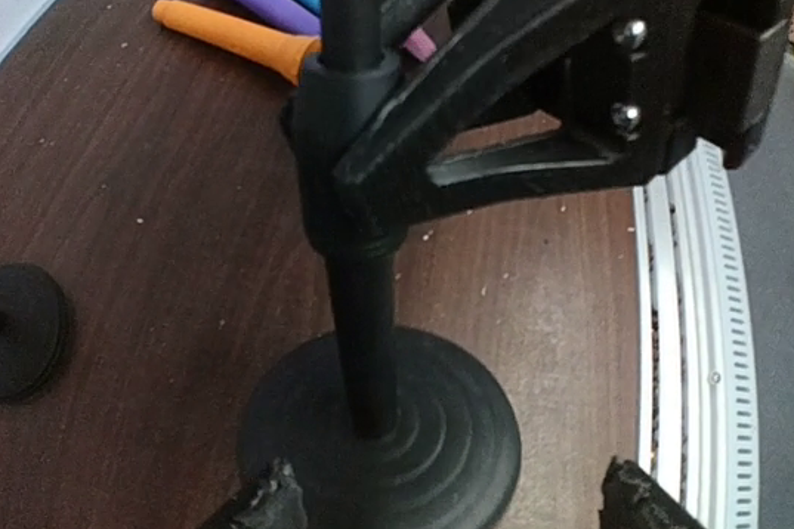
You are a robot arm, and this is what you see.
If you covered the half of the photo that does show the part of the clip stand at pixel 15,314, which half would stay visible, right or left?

Right.

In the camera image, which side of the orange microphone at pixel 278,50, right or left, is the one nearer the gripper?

Right.

